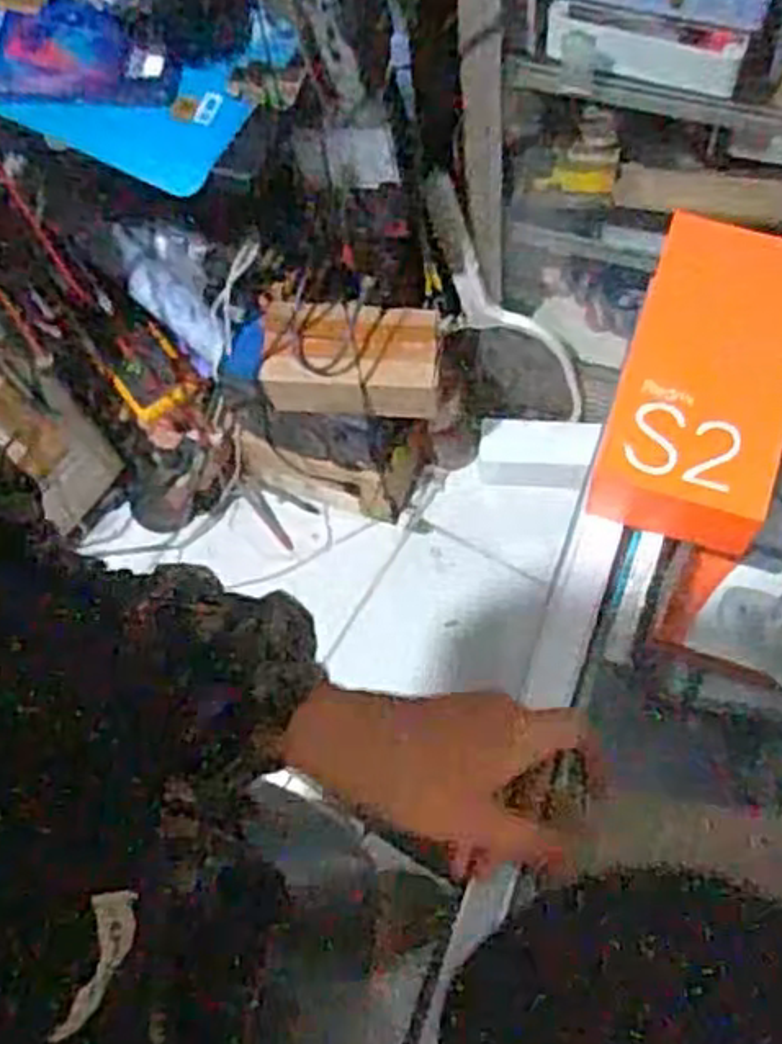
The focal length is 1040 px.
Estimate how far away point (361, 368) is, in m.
1.21
